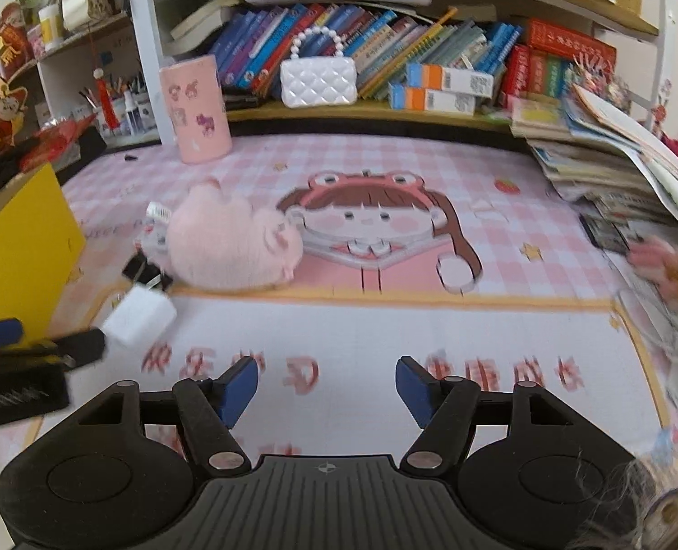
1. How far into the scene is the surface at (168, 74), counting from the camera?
370 mm.
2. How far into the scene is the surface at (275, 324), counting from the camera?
247 mm.
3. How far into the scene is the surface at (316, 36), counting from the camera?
469 mm.
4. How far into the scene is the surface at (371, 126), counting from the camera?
534 mm.
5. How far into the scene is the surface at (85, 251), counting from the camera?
325 mm.
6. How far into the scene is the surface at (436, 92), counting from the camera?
483 mm.
